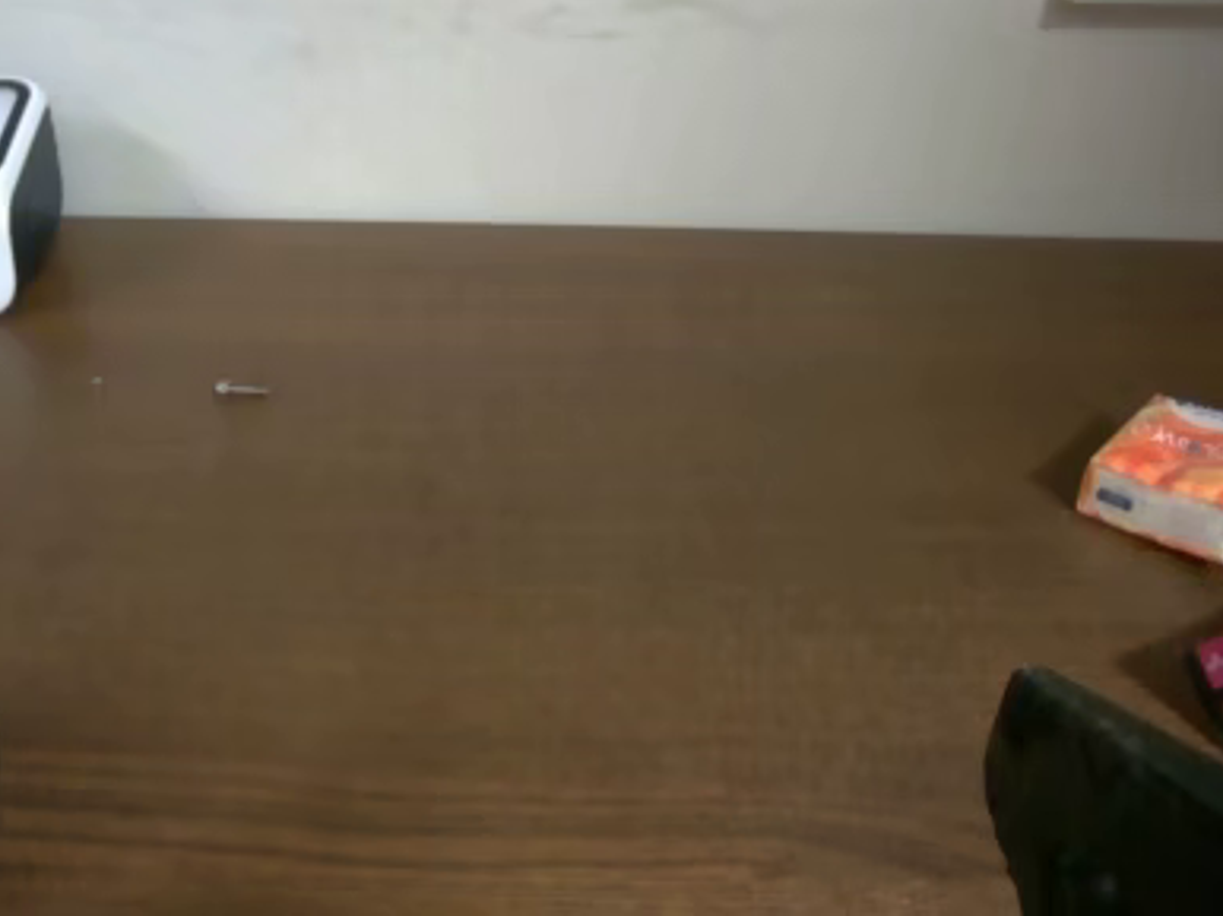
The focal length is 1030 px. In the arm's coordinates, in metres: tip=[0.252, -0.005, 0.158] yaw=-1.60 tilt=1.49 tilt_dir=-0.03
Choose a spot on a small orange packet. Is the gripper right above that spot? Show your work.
Small orange packet: at (1183, 477)
Spot straight below the gripper: below the image
Error right in the image ≈ 0.257 m
Error up in the image ≈ 0.237 m
Image right, in the arm's axes = (cos(yaw), sin(yaw)) = (cos(-1.60), sin(-1.60)) = (-0.029, -1.000)
Image up, in the arm's axes = (-sin(yaw), cos(yaw)) = (1.000, -0.029)
Move = error right * image right + error up * image up = 0.257 * (-0.029, -1.000) + 0.237 * (1.000, -0.029) = (0.230, -0.264) m
Goal = tip + move = (0.252, -0.005) + (0.230, -0.264) = (0.482, -0.269) m
Length of the move = sqrt(0.230^2 + (-0.264)^2) = 0.350 m
Lined up (within 0.02 m)? 0.350 >= 0.02, so no
